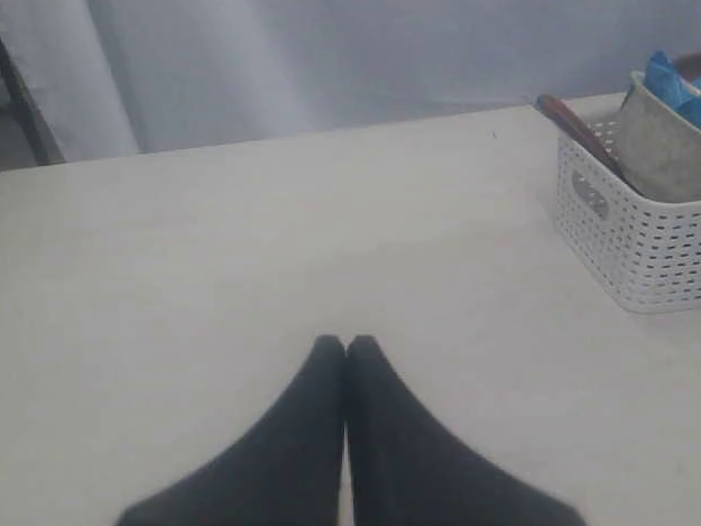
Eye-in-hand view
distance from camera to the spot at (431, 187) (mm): 528
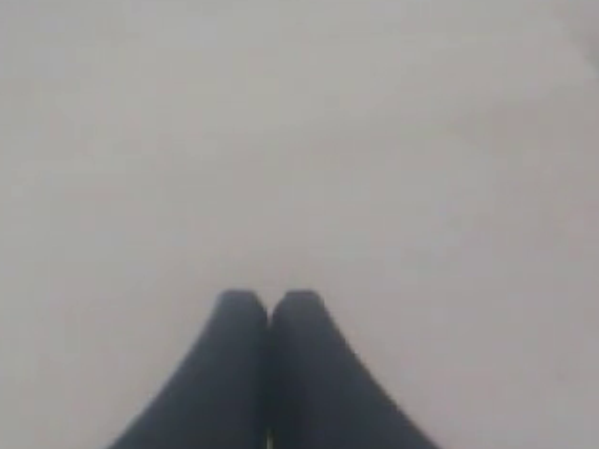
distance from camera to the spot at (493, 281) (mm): 385
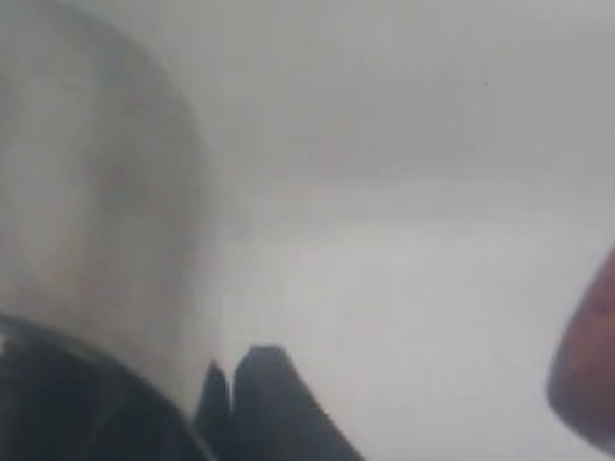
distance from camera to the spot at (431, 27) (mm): 162
